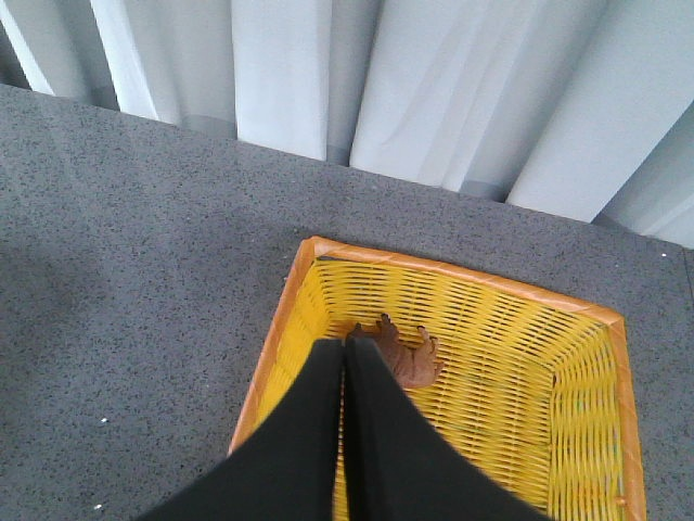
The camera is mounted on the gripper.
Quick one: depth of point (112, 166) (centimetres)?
Roughly 55.6cm.
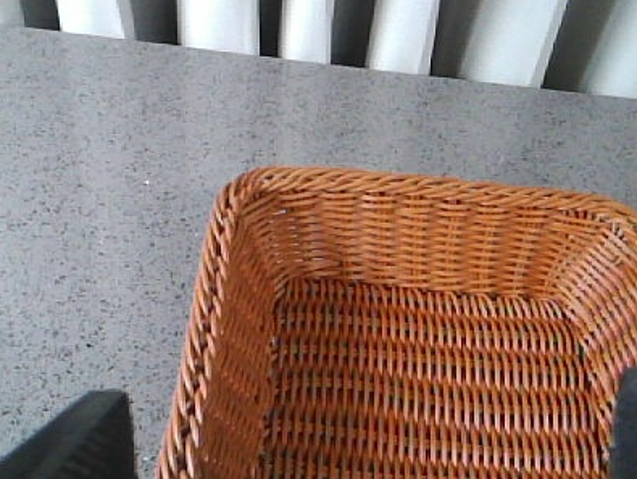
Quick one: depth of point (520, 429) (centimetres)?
Roughly 39.5cm.
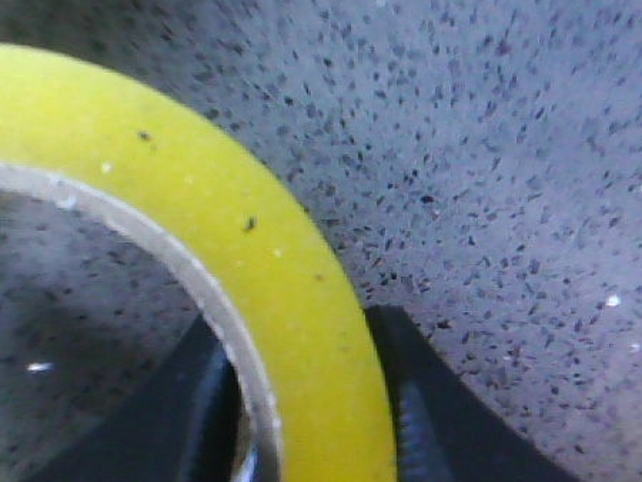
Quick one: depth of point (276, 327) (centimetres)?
Roughly 8.9cm.
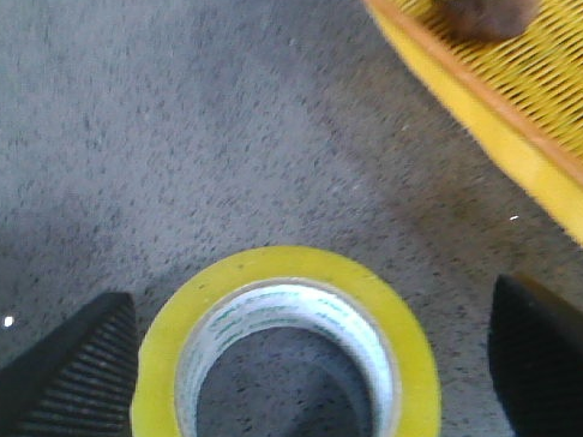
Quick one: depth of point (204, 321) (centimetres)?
Roughly 24.1cm.
